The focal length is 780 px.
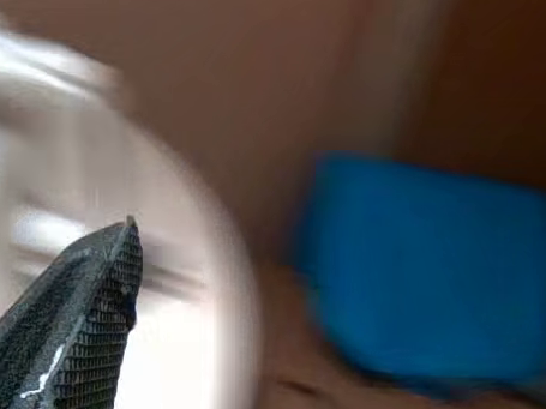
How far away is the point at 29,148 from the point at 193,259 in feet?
0.536

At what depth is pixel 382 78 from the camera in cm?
88.2

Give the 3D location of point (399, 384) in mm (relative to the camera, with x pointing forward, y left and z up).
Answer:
(855, -144, -205)

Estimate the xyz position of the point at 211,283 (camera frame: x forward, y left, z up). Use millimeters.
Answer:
(543, 40, -55)

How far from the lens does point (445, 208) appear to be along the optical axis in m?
0.879

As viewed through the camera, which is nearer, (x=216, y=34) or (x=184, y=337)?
(x=184, y=337)

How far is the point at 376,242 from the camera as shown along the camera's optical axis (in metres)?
0.834

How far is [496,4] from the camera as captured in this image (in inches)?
31.55

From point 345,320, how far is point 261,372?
12.5 cm

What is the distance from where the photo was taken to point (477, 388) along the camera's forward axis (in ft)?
2.776

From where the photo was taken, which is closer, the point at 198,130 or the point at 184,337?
the point at 184,337

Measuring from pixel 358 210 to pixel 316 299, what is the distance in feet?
0.492

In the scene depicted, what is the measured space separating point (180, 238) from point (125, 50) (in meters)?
0.311

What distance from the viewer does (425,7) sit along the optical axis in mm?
823

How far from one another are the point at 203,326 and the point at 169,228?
98 mm

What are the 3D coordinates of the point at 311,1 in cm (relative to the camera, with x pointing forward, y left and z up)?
(82.8, -4.4, 21.0)

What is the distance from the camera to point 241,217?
1.024m

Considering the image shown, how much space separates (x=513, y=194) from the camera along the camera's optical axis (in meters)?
0.922

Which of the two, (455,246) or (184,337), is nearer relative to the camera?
(184,337)

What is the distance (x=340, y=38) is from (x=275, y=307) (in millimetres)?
318

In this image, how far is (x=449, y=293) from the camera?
844 millimetres
